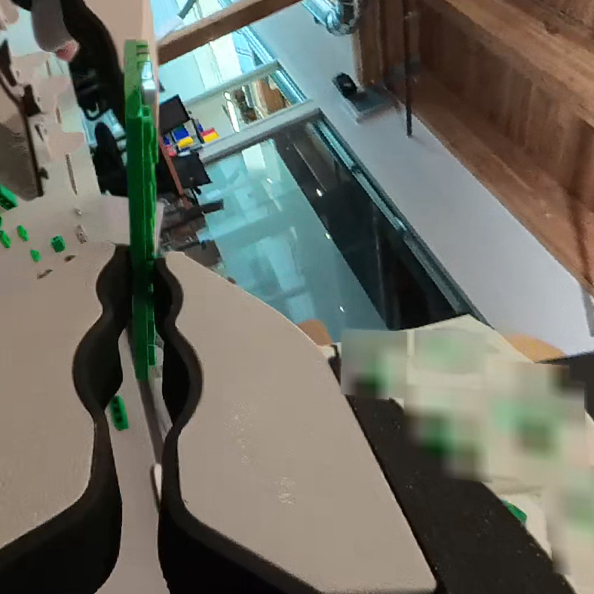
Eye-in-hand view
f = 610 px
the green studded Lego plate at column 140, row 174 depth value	0.11 m.
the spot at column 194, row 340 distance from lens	0.10 m.
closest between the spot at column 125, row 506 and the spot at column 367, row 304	The spot at column 125, row 506.
